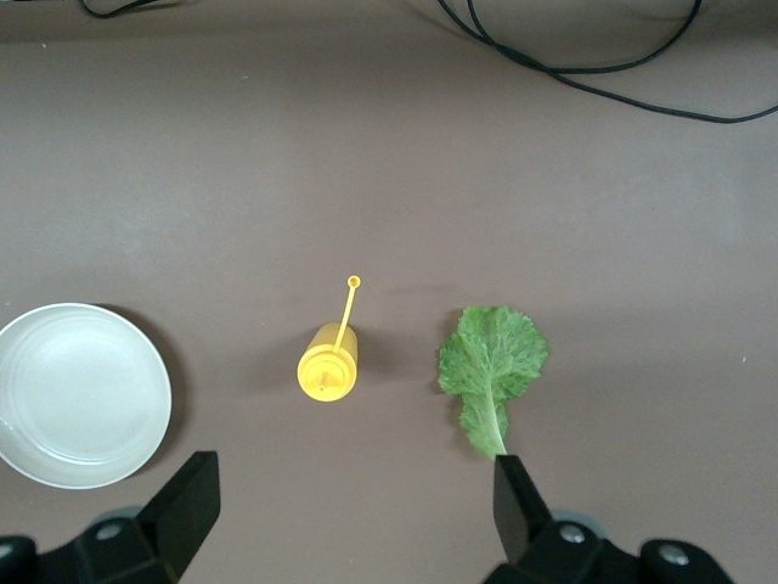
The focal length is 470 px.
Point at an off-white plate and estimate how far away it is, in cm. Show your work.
Location: (85, 383)
Opposite edges: (85, 304), (85, 488)
Apparent size = 488 - 304 = 184 px
Physical size ~ 19.7 cm
Distance = focal length * physical size / apparent size = 470 * 19.7 / 184 = 50.3 cm
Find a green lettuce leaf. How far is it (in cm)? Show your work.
Location: (495, 353)
Opposite edges: (462, 425), (513, 311)
Apparent size = sqrt((513 - 462)**2 + (425 - 311)**2) = 125 px
Physical size ~ 13.7 cm
Distance = focal length * physical size / apparent size = 470 * 13.7 / 125 = 51.5 cm
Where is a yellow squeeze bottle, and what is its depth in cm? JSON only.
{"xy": [328, 364], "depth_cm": 36.9}
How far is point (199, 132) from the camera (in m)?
0.495
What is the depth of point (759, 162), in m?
0.526
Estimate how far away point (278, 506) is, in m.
0.532
